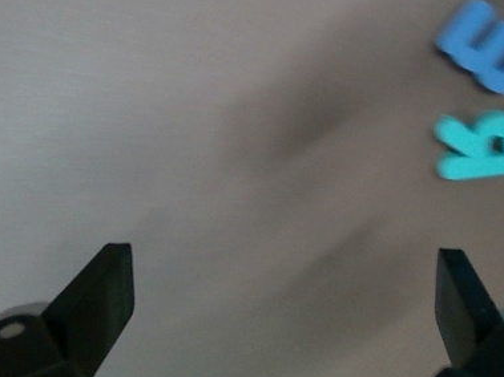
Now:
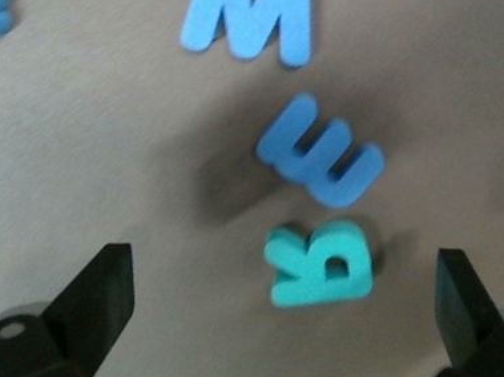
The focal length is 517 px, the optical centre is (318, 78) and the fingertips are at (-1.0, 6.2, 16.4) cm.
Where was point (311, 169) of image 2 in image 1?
[482, 61]
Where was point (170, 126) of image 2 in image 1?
[367, 20]
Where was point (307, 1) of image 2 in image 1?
out of view
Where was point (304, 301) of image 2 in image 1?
[470, 175]
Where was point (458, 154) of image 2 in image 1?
out of view
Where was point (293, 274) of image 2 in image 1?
[460, 151]
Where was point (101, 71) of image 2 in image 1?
out of view
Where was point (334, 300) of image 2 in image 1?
[497, 175]
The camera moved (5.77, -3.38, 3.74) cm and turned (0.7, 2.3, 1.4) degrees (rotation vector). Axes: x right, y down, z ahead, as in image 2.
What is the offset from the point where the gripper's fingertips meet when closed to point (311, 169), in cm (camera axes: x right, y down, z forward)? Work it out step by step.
Same point in image 1: (482, 61)
Lens distortion: small
With the camera's turn undone = (482, 61) rotated by (-0.7, -2.3, -1.4) degrees = (459, 64)
Parallax in x = 459 - 311 = 148 px
Pixels from centre = 459 - 318 = 141 px
Depth = (focal length * move right - pixels from centre * move ahead) / parallax = (517 * 5.77 - 141 * 3.74) / 148 = (2983.09 - 527.34) / 148 = 2455.75 / 148 = 16.6 cm
Right of the camera = (x - centre x) * depth / focal length = (311 - 318) * 16.6 / 517 = -0.2 cm
Down from the camera = (y - centre y) * depth / focal length = (169 - 78) * 16.6 / 517 = 2.9 cm
From the fingertips = (right, down, depth) - fingertips = (-0.2, 2.9, 16.6) - (-1.0, 6.2, 16.4) = (0.8, -3.3, 0.2) cm
Between the fingers? no
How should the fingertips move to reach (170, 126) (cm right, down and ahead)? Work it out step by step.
Same point in image 1: (367, 20)
Lens distortion: small
With the camera's turn undone = (367, 20) rotated by (-0.7, -2.3, -1.4) degrees = (345, 26)
Parallax in x = 345 - 170 = 175 px
Pixels from centre = 345 - 318 = 27 px
Depth = (focal length * move right - pixels from centre * move ahead) / parallax = (517 * 5.77 - 27 * 3.74) / 175 = (2983.09 - 100.98) / 175 = 2882.11 / 175 = 16.5 cm
Right of the camera = (x - centre x) * depth / focal length = (170 - 318) * 16.5 / 517 = -4.7 cm
Down from the camera = (y - centre y) * depth / focal length = (126 - 78) * 16.5 / 517 = 1.5 cm
From the fingertips = (right, down, depth) - fingertips = (-4.7, 1.5, 16.5) - (-1.0, 6.2, 16.4) = (-3.7, -4.7, 0.1) cm
Between the fingers? no
